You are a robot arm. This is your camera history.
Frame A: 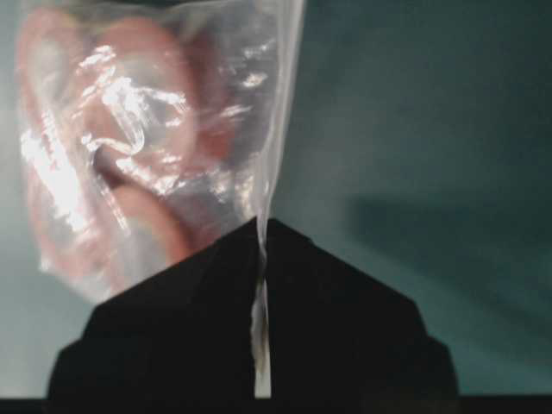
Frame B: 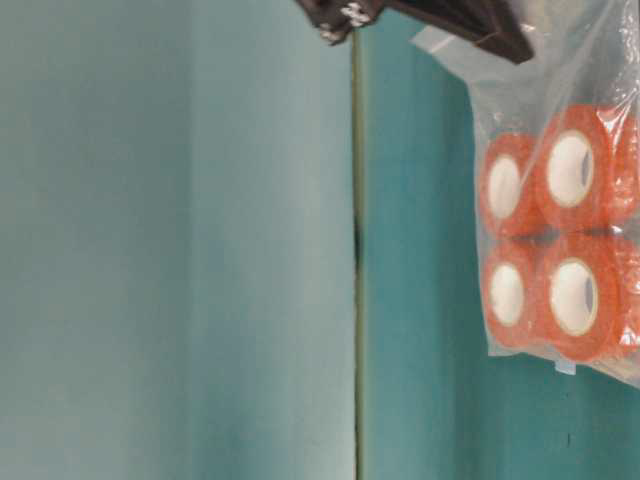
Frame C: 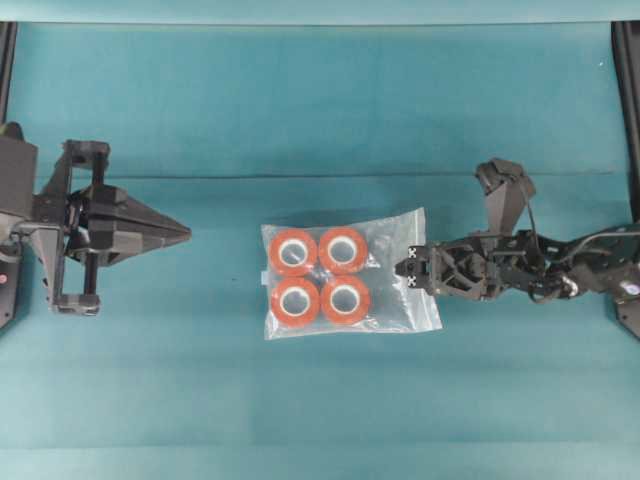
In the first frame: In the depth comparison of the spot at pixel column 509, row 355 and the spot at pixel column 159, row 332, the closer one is the spot at pixel column 159, row 332.
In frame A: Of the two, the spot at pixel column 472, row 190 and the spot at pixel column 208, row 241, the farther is the spot at pixel column 208, row 241.
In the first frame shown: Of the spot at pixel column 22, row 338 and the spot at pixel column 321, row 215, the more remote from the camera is the spot at pixel column 22, row 338.
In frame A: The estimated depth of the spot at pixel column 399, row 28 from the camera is 142mm.
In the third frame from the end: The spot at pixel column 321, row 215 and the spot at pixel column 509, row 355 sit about 65mm from each other.
